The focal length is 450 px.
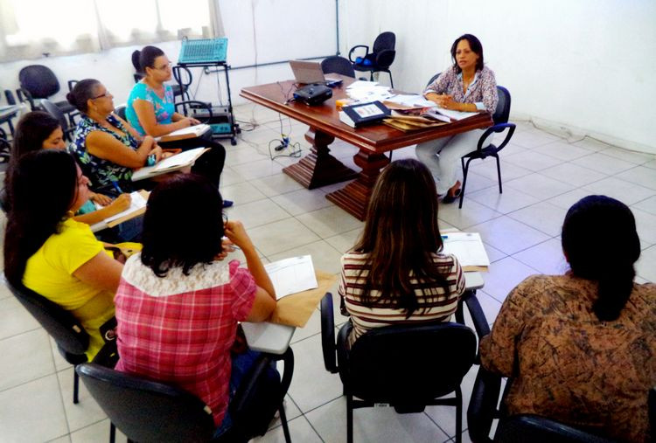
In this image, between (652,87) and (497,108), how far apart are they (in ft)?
6.14

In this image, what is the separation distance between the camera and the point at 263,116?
588 centimetres

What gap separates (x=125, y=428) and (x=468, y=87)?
3047 millimetres

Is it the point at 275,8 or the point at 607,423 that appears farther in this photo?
the point at 275,8

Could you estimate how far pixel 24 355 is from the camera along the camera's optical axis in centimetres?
219

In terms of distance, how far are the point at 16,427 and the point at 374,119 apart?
2419mm

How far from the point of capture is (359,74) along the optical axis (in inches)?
279

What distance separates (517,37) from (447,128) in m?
2.95

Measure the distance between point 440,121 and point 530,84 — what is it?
2.87m

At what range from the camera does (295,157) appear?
447 centimetres

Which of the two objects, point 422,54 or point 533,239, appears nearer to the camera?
point 533,239

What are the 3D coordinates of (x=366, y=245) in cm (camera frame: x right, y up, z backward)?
(11, -7, -133)

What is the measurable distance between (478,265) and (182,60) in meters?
4.17

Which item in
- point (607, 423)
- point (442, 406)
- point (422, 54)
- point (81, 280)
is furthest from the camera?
point (422, 54)

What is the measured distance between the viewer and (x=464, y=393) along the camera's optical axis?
1.89 meters

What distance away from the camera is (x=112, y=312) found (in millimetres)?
1609

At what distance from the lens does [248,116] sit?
5.89m

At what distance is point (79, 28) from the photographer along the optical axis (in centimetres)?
517

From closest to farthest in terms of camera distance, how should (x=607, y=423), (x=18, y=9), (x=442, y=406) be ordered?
(x=607, y=423) → (x=442, y=406) → (x=18, y=9)

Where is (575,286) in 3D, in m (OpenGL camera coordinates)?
(0.58, -0.15, -1.06)

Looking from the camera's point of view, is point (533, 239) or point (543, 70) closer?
point (533, 239)

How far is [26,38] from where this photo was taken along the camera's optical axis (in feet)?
16.2

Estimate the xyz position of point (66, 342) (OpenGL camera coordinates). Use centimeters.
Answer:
(-87, -40, -151)
